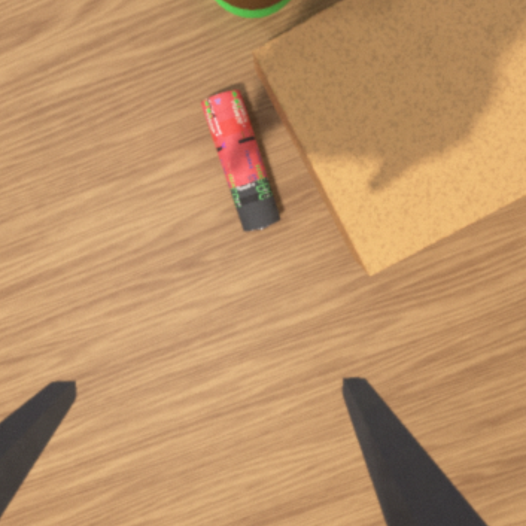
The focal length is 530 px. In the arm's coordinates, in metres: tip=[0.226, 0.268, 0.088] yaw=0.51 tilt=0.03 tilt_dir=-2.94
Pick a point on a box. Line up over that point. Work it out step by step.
Box: at (501, 66)
Going straight down, the gripper lands at: (241, 258)
Offset right in the image: about 0.119 m
Offset up in the image: about 0.094 m
Image right, in the arm's axes = (cos(yaw), sin(yaw)) = (cos(0.51), sin(0.51)) = (0.873, 0.488)
Image up, in the arm's axes = (-sin(yaw), cos(yaw)) = (-0.488, 0.873)
Move = offset right * image right + offset up * image up = 0.119 * (0.873, 0.488) + 0.094 * (-0.488, 0.873) = (0.058, 0.140) m
New position = tip + move = (0.226, 0.268) + (0.058, 0.140) = (0.284, 0.408) m
Length of the move = sqrt(0.058^2 + 0.140^2) = 0.152 m
Lined up before moving (within 0.02 m)? 0.152 >= 0.02, so no
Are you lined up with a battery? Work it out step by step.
Battery: at (240, 160)
Going straight down, the gripper lands at: (241, 258)
Offset right in the image: about 0.001 m
Offset up in the image: about 0.053 m
Image right, in the arm's axes = (cos(yaw), sin(yaw)) = (cos(0.51), sin(0.51)) = (0.873, 0.488)
Image up, in the arm's axes = (-sin(yaw), cos(yaw)) = (-0.488, 0.873)
Move = offset right * image right + offset up * image up = 0.001 * (0.873, 0.488) + 0.053 * (-0.488, 0.873) = (-0.025, 0.047) m
New position = tip + move = (0.226, 0.268) + (-0.025, 0.047) = (0.201, 0.315) m
Length of the move = sqrt((-0.025)^2 + 0.047^2) = 0.053 m
Lined up (within 0.02 m)? 0.053 >= 0.02, so no
